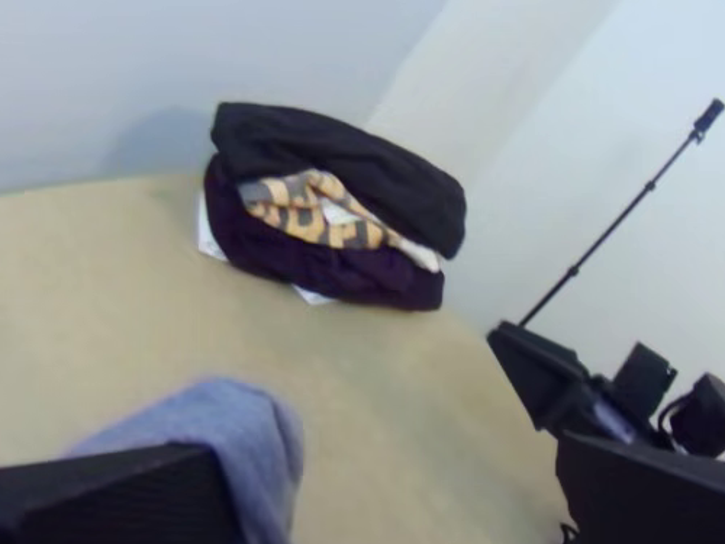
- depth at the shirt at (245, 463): 3.6 inches
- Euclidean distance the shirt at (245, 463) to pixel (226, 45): 28.2 inches
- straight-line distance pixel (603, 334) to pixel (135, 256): 68.0 inches
